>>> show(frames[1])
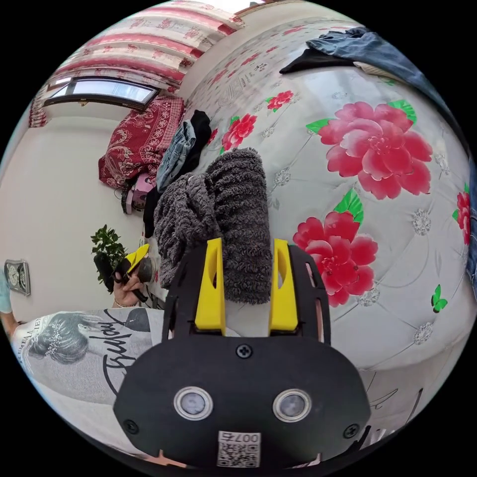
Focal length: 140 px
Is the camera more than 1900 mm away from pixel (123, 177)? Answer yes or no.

No.

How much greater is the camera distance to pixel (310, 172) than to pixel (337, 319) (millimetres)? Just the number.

55

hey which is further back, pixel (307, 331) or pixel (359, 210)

pixel (359, 210)

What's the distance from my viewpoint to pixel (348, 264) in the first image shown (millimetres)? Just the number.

167

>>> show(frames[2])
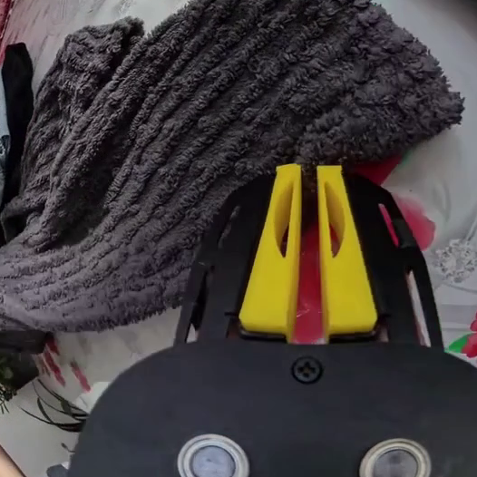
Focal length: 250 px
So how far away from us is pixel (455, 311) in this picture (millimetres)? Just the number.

159

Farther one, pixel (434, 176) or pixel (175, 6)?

pixel (175, 6)

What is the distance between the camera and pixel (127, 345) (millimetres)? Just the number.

387

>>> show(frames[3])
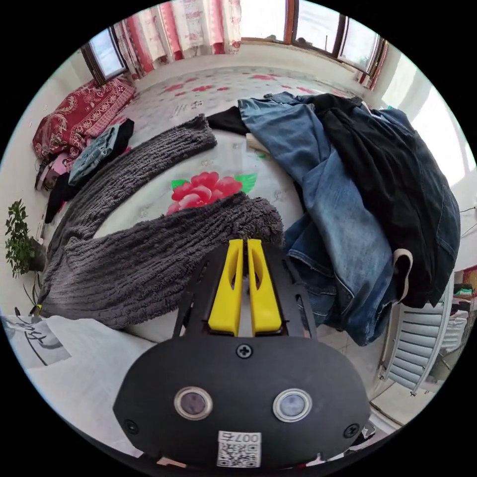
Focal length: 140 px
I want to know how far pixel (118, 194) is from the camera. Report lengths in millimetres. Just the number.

382

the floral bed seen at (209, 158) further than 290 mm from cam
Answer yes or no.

Yes.

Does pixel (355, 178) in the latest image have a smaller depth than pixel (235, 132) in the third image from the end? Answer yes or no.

Yes.

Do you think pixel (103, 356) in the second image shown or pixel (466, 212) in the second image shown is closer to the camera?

pixel (466, 212) in the second image shown

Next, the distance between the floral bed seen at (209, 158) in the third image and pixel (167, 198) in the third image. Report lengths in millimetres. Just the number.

198

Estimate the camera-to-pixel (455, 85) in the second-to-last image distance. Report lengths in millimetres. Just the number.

117

